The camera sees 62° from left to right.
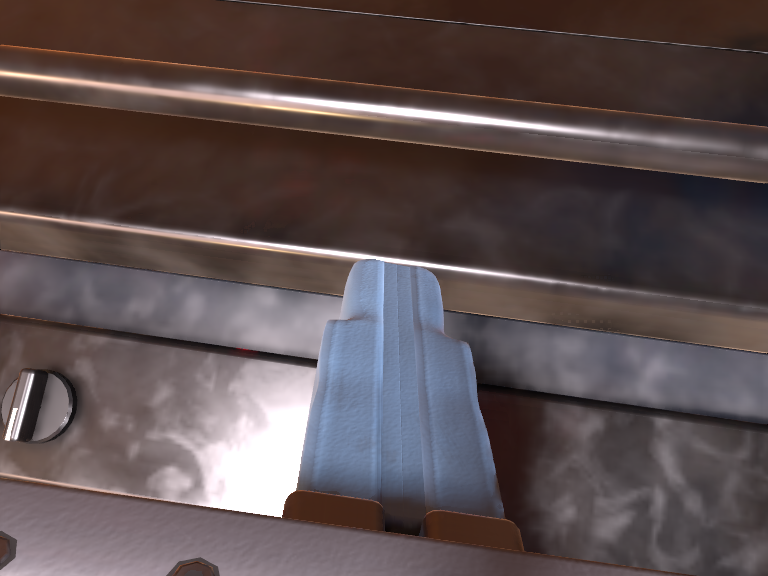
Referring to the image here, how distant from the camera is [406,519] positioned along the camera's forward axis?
0.267 ft

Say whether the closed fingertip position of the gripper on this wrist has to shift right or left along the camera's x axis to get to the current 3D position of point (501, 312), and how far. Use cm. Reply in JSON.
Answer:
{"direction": "right", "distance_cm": 4.9}

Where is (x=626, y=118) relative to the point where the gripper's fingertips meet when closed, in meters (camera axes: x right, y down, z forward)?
(0.078, -0.061, 0.055)

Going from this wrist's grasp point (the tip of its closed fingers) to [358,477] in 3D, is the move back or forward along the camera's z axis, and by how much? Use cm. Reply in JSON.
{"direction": "back", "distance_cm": 6.9}

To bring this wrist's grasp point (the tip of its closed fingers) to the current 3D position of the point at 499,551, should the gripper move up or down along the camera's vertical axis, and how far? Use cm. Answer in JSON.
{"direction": "down", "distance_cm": 2.1}

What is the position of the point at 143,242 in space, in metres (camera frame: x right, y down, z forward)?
(-0.099, -0.019, 0.264)

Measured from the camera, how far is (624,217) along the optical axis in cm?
25.9

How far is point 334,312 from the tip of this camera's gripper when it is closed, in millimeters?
257

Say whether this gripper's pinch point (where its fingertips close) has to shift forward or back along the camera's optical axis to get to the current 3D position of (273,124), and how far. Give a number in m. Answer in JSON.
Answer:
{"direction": "forward", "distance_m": 0.071}

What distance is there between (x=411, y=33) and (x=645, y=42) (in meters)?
0.11

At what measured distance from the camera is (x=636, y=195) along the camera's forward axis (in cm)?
26.3

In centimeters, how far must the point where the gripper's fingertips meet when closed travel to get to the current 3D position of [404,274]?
1.5

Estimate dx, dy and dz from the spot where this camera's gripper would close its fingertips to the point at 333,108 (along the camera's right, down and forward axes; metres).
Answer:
(-0.017, -0.066, 0.062)

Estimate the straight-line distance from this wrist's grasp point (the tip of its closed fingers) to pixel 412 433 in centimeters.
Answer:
6.0

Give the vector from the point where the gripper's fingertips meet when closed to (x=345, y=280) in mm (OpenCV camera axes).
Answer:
(-16, -9, 113)

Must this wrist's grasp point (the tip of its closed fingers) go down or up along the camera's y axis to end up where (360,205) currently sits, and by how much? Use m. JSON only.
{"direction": "up", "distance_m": 0.040}

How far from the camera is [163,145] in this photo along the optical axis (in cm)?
27.9

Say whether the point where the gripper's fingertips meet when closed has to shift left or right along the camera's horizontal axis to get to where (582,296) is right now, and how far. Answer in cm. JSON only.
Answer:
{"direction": "right", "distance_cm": 7.6}

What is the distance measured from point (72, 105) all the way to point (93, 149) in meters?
0.03

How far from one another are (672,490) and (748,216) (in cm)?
16.2
